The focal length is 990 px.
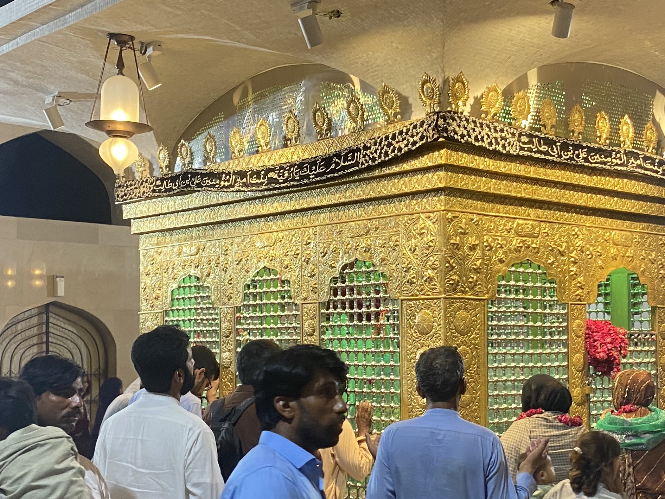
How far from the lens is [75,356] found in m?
12.8

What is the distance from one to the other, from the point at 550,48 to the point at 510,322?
70.6 inches

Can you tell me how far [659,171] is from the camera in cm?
739

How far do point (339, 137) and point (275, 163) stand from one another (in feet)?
2.35

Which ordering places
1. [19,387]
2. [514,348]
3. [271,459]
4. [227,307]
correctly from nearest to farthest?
[271,459], [19,387], [514,348], [227,307]

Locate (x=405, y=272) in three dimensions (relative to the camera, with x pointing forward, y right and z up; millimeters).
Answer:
(6401, 479, -152)

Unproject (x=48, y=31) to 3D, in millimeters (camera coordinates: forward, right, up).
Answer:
(6376, -1721, 1324)

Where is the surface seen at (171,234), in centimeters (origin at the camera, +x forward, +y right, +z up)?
(876, -137, 12)

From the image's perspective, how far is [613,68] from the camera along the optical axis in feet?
23.6

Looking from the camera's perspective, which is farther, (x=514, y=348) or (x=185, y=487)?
(x=514, y=348)

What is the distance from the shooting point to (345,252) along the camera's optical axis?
6.94m

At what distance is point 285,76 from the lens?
24.6 feet

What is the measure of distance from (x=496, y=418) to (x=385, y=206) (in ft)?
5.18

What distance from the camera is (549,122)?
676 cm

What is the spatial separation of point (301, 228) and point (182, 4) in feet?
6.84

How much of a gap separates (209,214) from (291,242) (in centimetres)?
113

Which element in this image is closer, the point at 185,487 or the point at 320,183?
the point at 185,487

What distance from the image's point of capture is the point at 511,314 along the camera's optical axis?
6557mm

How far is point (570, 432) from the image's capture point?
452 cm

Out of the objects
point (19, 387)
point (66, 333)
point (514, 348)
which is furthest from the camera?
point (66, 333)

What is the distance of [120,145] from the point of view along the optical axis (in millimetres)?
6999

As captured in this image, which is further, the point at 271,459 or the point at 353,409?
the point at 353,409

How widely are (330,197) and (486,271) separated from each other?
132cm
